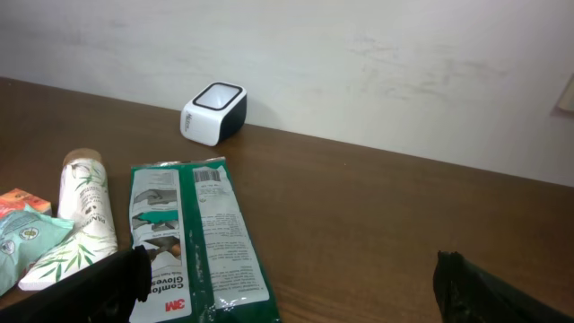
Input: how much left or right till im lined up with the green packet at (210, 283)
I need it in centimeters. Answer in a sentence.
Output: Centering the tool tip on the green packet at (210, 283) calls for a sideways translation of 7.0 cm to the left.
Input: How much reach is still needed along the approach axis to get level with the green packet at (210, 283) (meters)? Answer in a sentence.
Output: In the pointing direction, the distance still to close between the jaws and the green packet at (210, 283) is 0.126 m.
